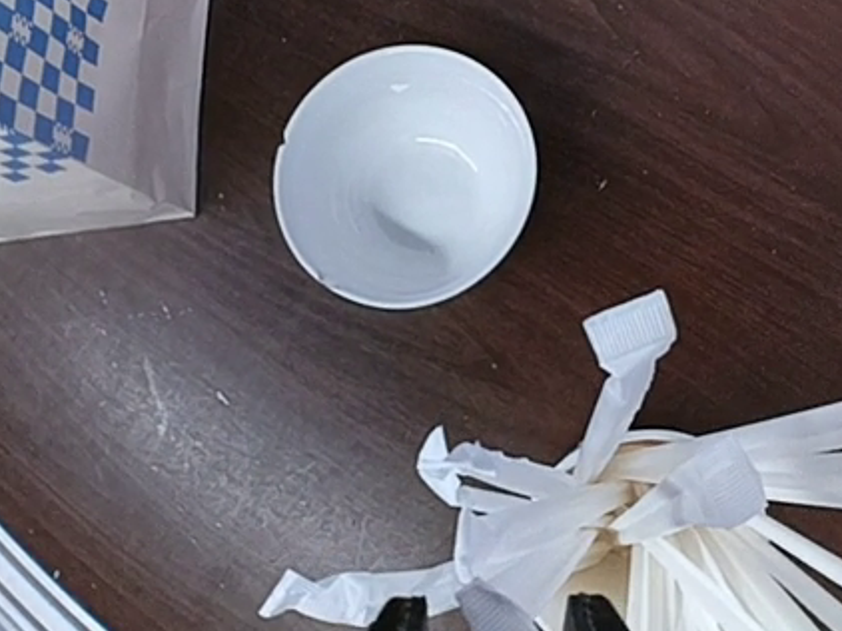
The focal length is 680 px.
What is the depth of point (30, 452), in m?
0.358
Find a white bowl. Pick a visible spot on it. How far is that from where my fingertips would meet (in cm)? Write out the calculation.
Where the fingertips would meet: pixel (496, 629), depth ≈ 9.2 cm
White bowl: pixel (406, 172), depth ≈ 33.7 cm
Ahead = object depth - fingertip depth = 33.7 - 9.2 = 24.5 cm
Right of the fingertips ≈ -4.1 cm
Down from the fingertips ≈ -10.2 cm
Distance = √(ahead² + right² + down²) = √(24.5² + (-4.1)² + (-10.2)²) = 26.9 cm
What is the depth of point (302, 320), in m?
0.348
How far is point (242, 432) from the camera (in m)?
0.344
